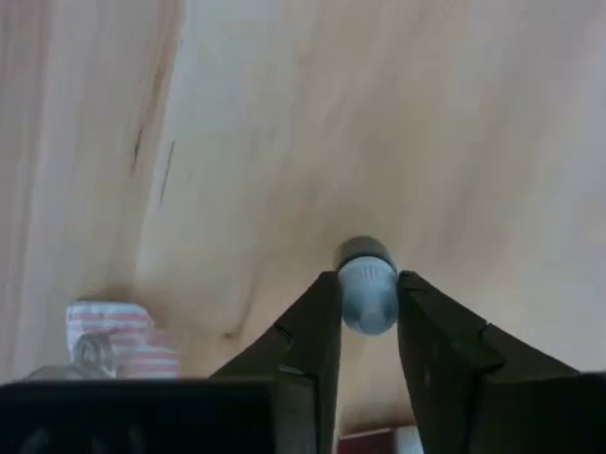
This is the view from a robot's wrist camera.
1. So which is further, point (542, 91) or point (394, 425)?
point (394, 425)
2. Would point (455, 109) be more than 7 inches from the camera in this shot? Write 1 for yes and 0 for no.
0
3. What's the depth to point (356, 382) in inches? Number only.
6.1
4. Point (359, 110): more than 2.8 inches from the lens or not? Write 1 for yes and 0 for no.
1
